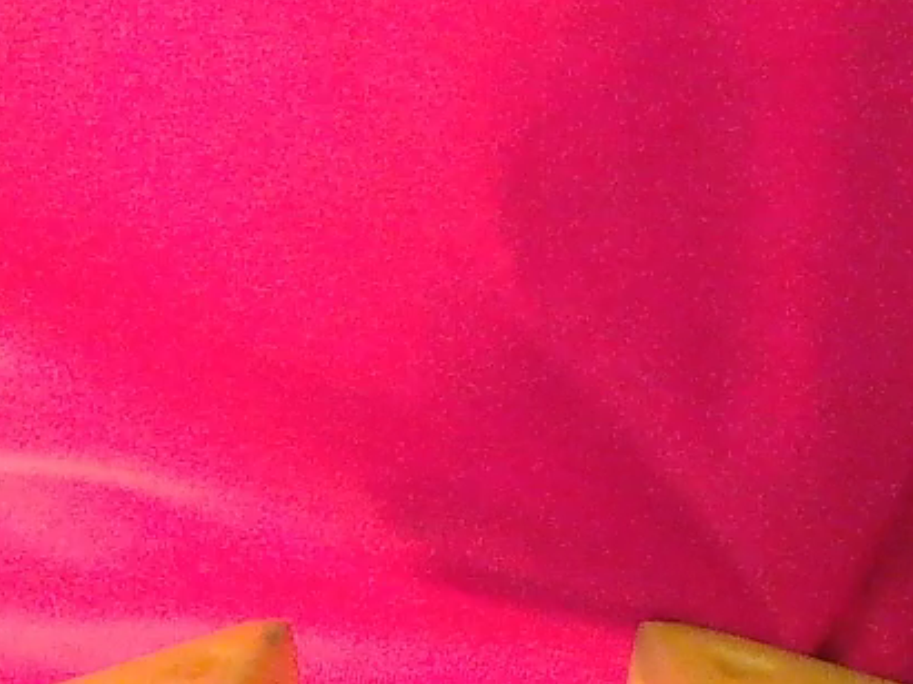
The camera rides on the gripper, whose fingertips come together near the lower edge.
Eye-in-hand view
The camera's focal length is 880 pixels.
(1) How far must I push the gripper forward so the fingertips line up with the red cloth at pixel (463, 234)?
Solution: 0.012 m
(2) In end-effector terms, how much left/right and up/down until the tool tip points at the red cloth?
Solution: 0.002 m to the left, 0.044 m up
